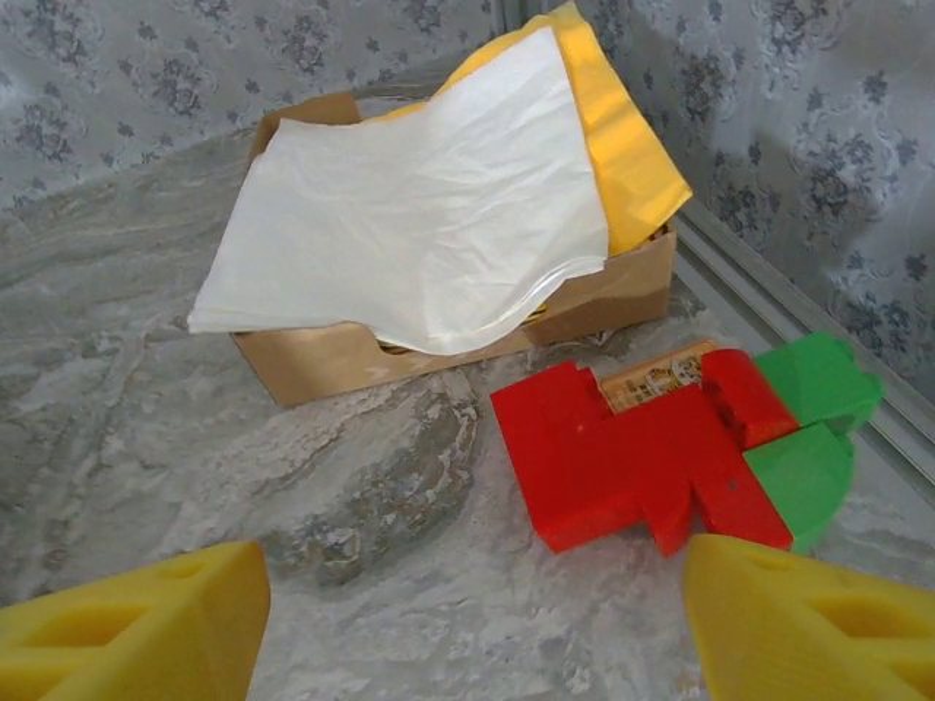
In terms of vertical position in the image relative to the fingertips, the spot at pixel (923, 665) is further down.
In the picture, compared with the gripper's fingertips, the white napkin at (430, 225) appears higher.
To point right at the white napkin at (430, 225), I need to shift 21 mm to the left and 4 mm up.
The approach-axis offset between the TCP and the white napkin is 231 mm.
